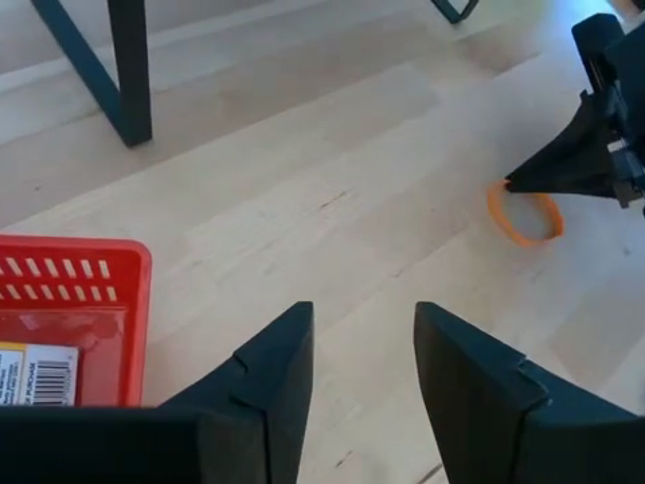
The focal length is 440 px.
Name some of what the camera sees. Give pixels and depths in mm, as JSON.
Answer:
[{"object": "red bin", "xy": [24, 288], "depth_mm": 199}]

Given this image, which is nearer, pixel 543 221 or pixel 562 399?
pixel 562 399

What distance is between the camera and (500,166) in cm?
35.0

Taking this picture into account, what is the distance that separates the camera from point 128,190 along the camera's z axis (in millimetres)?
253

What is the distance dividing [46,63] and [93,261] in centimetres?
16.3

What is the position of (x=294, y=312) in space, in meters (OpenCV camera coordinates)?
(-0.006, 0.016, 0.097)

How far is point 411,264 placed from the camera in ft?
0.948

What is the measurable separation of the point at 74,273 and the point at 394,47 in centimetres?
30.4

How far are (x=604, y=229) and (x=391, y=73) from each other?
8.54 inches

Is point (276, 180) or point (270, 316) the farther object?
point (276, 180)

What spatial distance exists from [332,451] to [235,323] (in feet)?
0.281

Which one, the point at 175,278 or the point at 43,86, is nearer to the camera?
the point at 175,278

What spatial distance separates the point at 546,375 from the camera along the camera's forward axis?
0.223 feet

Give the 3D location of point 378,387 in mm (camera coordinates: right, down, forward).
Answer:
(32, 84, 249)

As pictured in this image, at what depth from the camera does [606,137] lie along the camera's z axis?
28.6 cm

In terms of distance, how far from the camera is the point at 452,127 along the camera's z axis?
0.351 metres

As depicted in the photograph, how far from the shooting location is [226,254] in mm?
255

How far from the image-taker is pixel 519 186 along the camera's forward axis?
0.339 metres
